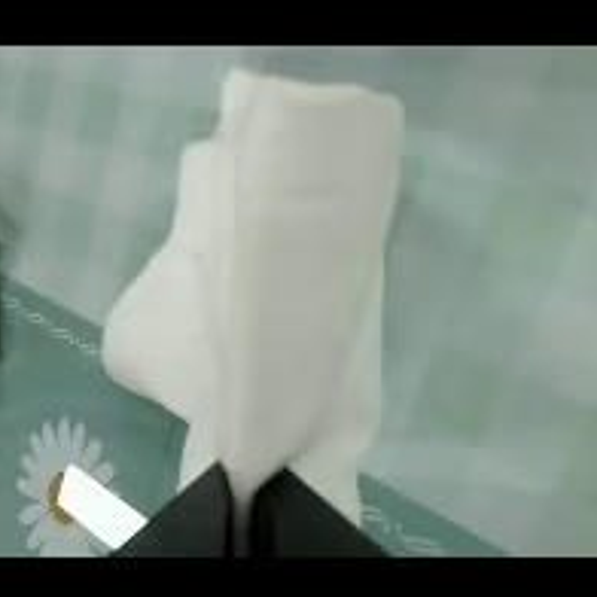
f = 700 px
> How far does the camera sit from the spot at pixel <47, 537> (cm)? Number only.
54.3
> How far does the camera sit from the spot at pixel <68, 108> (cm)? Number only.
53.4
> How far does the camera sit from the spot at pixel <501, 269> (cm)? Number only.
34.2
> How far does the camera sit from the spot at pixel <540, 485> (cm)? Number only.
33.2
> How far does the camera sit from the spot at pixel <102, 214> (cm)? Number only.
51.2
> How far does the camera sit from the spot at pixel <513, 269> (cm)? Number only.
33.9
